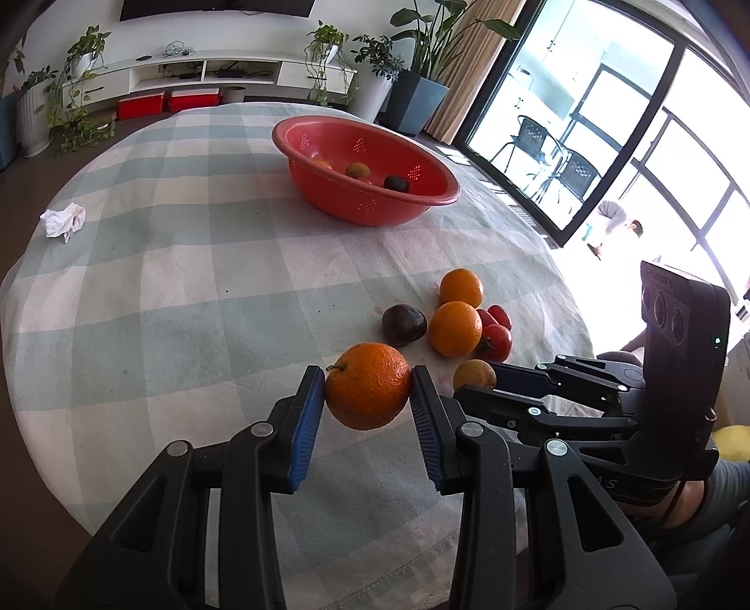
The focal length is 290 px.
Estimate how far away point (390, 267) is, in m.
0.244
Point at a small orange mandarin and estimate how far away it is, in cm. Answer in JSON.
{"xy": [368, 392], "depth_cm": 10.8}
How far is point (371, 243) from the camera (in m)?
0.257
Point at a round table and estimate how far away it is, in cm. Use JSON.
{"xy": [164, 281], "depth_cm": 15.9}
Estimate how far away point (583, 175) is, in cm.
168.8
